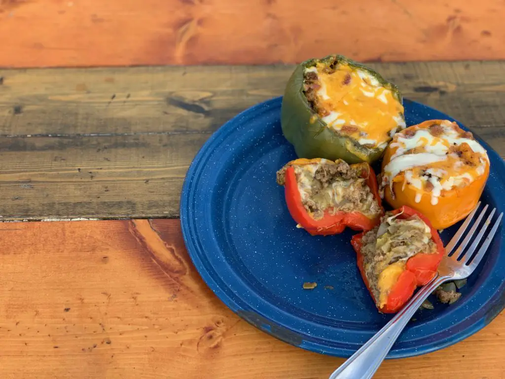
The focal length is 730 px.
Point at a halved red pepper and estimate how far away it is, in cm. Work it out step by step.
Position in the image: (413, 266)
Opposite edges: (384, 313), (427, 219)
Size in pixels = sqrt((427 - 384)**2 + (313 - 219)**2) = 103 px
Real size ~ 7.3 cm
Distance = focal length * real size / size in pixels = 730 * 7.3 / 103 = 51.7 cm
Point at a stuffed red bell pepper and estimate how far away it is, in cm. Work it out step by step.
Position in the image: (397, 256)
Opposite edges: (377, 307), (416, 211)
Size in pixels = sqrt((416 - 377)**2 + (307 - 211)**2) = 104 px
Real size ~ 7.5 cm
Distance = focal length * real size / size in pixels = 730 * 7.5 / 104 = 52.6 cm
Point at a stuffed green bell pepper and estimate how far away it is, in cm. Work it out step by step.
Position in the image: (340, 110)
Opposite edges: (282, 99), (405, 125)
Size in pixels = sqrt((405 - 282)**2 + (125 - 99)**2) = 126 px
Real size ~ 9.9 cm
Distance = focal length * real size / size in pixels = 730 * 9.9 / 126 = 57.4 cm
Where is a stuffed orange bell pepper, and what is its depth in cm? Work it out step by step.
Position in the image: (435, 171)
Opposite edges: (383, 159), (484, 184)
Size in pixels = sqrt((484 - 383)**2 + (184 - 159)**2) = 104 px
Real size ~ 7.8 cm
Distance = focal length * real size / size in pixels = 730 * 7.8 / 104 = 54.8 cm
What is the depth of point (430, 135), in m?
0.56
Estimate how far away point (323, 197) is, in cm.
56.3
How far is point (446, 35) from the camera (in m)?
0.73
